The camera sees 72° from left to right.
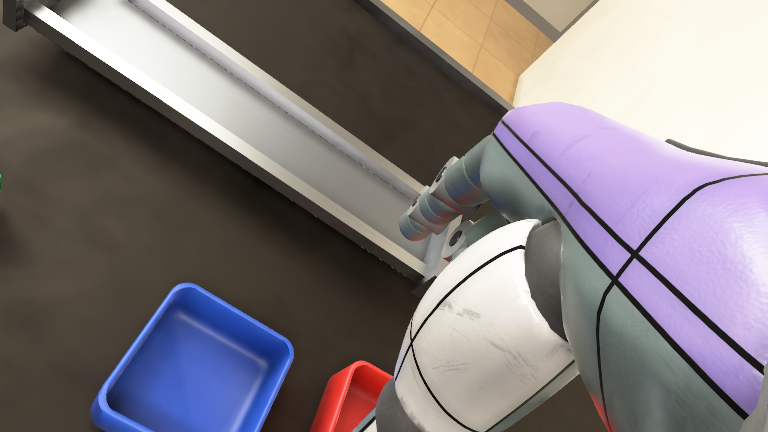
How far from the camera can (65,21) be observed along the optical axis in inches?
12.53

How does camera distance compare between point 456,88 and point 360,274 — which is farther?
point 456,88

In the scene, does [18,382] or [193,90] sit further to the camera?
[193,90]

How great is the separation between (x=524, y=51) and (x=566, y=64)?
2.230 feet

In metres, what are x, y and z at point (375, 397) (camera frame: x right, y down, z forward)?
(-0.005, 0.117, 0.338)

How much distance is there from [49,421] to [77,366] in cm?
2.7

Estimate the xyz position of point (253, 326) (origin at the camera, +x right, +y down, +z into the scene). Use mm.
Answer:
(-72, 61, 290)

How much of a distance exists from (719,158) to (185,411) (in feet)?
0.904

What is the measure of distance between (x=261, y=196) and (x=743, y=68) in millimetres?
1238

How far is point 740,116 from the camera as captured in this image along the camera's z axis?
1.094m

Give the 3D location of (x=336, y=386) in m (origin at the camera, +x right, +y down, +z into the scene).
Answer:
(-0.028, 0.100, 0.309)

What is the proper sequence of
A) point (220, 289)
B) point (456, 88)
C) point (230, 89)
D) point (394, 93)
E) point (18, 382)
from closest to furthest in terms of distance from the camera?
point (18, 382) → point (220, 289) → point (230, 89) → point (394, 93) → point (456, 88)

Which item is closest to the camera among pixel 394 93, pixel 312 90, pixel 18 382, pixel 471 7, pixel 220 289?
pixel 18 382

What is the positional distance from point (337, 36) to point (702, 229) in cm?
49.0

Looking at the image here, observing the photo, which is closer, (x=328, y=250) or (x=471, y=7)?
(x=328, y=250)

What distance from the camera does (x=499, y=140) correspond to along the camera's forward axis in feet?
0.415

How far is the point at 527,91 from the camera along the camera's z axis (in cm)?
234.9

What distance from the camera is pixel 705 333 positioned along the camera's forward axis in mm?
57

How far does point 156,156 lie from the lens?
0.345m

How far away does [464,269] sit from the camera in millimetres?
95

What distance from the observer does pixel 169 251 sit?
319 mm

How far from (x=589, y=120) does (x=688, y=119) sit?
4.362 feet

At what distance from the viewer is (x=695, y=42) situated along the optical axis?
4.615 feet
